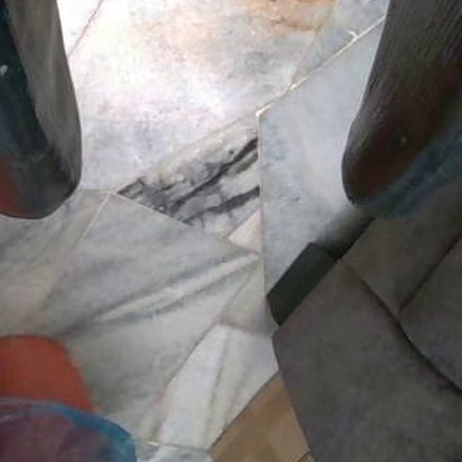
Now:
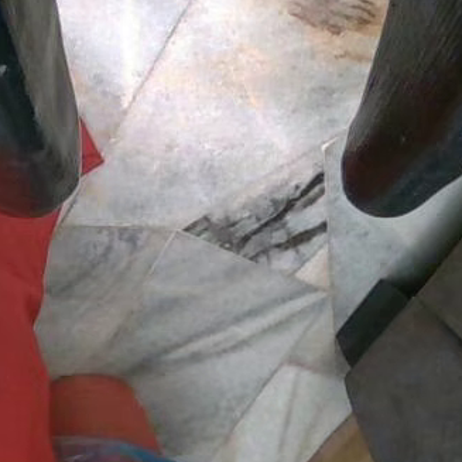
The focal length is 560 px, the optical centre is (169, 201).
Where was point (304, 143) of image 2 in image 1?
[239, 108]
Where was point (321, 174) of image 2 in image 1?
[255, 140]
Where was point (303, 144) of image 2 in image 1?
[238, 110]
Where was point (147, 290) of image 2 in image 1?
[81, 252]
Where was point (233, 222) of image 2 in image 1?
[168, 185]
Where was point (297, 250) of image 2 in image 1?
[230, 214]
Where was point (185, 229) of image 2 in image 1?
[120, 192]
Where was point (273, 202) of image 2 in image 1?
[207, 167]
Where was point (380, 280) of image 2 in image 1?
[309, 244]
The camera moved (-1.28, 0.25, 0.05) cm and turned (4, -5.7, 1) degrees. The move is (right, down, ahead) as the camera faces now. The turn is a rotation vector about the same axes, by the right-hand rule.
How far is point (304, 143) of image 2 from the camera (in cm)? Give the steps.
In image 1: (239, 108)
Lens distortion: small
With the camera's turn undone = (239, 108) rotated by (-4, 5.7, -1) degrees = (294, 145)
Shift in x = 294 − 304 = -10 px
Pixels from centre = 294 − 169 = 125 px
Depth = (focal length × move right − pixels from centre × move ahead) / shift = (560 × (-1.28) − 125 × 0.05) / (-10) = (-716.8 − 6.25) / (-10) = -723.05 / (-10) = 72.3 cm
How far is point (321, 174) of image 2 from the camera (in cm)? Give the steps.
In image 1: (255, 140)
Lens distortion: small
With the camera's turn undone = (255, 140) rotated by (-4, 5.7, -1) degrees = (312, 177)
Shift in x = 312 − 321 = -9 px, too small to triangulate
Estimated depth ≈ 75.9 cm
